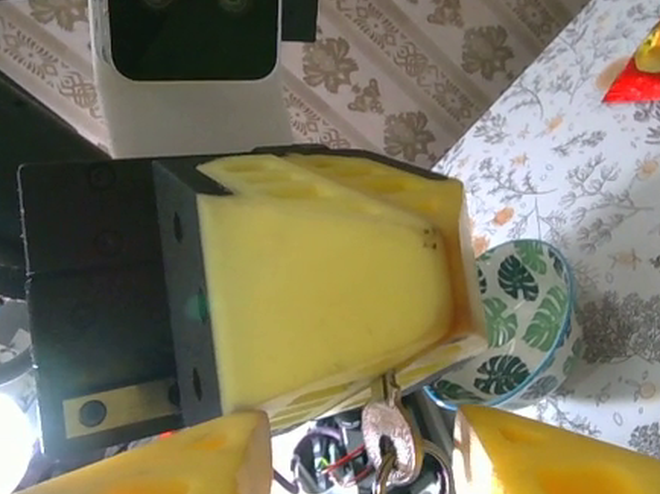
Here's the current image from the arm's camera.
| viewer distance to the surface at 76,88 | 67.2 centimetres |
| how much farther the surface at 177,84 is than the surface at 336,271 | 6.6 centimetres |
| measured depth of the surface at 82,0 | 64.1 centimetres |
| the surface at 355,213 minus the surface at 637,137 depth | -35.8 centimetres |
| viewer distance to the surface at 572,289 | 33.7 centimetres |
